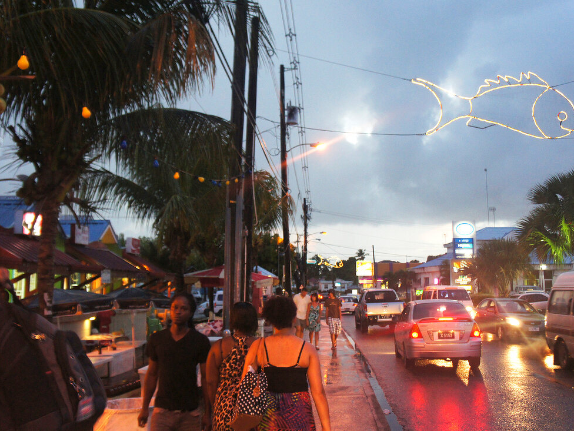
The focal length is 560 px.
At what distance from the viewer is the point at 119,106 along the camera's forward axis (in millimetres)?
8277

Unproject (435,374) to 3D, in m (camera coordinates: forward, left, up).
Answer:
(11.82, -3.15, -3.38)

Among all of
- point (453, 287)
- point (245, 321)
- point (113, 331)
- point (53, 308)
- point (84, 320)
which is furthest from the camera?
point (453, 287)

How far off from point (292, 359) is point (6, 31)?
4.50 metres

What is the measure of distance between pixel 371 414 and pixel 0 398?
6.32 meters

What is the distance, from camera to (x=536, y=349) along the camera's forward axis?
52.5ft

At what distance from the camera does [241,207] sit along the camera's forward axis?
11858 mm

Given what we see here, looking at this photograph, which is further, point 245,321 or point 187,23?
point 187,23

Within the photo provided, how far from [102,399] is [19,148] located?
6.34 metres

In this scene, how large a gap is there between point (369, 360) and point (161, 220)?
756cm

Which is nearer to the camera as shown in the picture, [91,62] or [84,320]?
[91,62]

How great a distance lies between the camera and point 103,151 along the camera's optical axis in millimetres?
8869

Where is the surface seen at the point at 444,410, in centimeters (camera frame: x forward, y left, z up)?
(834, -236, -292)

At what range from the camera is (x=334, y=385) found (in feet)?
33.7

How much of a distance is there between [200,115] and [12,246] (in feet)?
36.3

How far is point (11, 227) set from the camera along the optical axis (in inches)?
787

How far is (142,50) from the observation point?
23.1ft

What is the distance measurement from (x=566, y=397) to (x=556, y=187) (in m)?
16.5

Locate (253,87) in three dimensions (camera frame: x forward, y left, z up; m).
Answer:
(13.34, 0.79, 3.05)

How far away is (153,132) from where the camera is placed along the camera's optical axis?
8795 millimetres

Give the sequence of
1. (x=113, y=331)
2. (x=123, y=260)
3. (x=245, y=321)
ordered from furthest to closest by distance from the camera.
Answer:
(x=123, y=260) → (x=113, y=331) → (x=245, y=321)

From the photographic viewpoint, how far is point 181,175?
17751 millimetres

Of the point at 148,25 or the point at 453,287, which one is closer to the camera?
the point at 148,25
